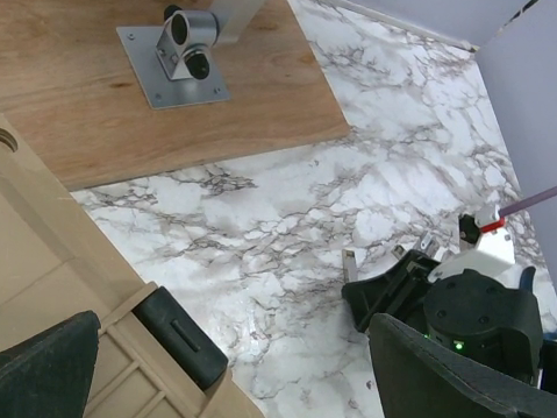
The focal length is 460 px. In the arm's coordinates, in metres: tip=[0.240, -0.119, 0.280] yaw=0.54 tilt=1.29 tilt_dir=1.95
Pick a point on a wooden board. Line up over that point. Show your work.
Wooden board: at (36, 43)
Going straight down, the gripper lands at: (171, 353)
Gap right in the image ≈ -0.091 m
Gap up in the image ≈ 0.317 m
Image right, in the arm's axes = (cos(yaw), sin(yaw)) = (cos(0.54), sin(0.54)) = (0.858, 0.514)
Image up, in the arm's axes = (-sin(yaw), cos(yaw)) = (-0.514, 0.858)
Move = gap right × image right + gap up × image up = -0.091 × (0.858, 0.514) + 0.317 × (-0.514, 0.858) = (-0.241, 0.225) m
Goal = tip + move = (0.240, -0.119) + (-0.241, 0.225) = (-0.001, 0.106) m
Length of the move = √((-0.241)² + 0.225²) = 0.330 m
Lined up before moving (within 0.02 m)? 0.330 ≥ 0.02, so no
